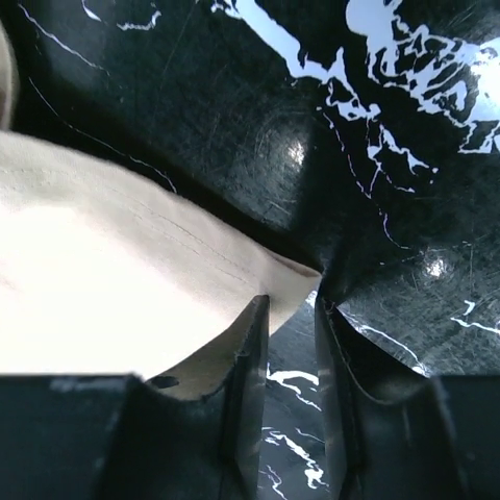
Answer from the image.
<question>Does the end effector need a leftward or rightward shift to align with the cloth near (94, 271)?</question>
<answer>Left.</answer>
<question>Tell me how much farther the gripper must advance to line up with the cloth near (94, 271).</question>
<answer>1.9 centimeters.</answer>
